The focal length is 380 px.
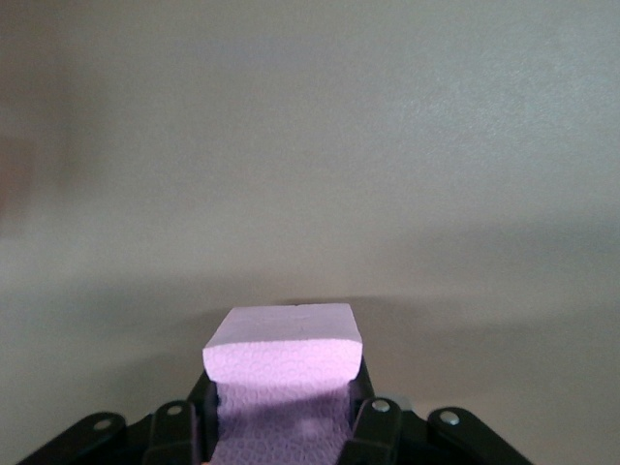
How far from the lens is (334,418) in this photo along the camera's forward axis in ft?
0.427

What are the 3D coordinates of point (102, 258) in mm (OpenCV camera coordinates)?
(-130, 15, 231)

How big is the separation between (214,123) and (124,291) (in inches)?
4.62

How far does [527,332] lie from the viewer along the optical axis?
0.223 metres

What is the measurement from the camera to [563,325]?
22.1 centimetres

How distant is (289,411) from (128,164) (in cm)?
17.4

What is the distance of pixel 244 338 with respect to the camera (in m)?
0.135

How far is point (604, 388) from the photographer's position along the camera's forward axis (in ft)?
0.734

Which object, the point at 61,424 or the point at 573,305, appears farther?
the point at 61,424

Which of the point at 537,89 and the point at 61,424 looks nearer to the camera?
the point at 537,89

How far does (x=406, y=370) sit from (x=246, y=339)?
0.433 feet

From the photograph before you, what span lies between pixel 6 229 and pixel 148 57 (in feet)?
0.457

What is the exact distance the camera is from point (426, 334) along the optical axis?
22.6 cm

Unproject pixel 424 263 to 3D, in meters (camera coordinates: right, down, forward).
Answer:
(0.067, 0.018, 0.222)

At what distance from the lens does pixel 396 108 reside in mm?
214

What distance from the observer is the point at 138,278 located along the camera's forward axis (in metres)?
0.231

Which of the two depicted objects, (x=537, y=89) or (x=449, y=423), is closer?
(x=449, y=423)
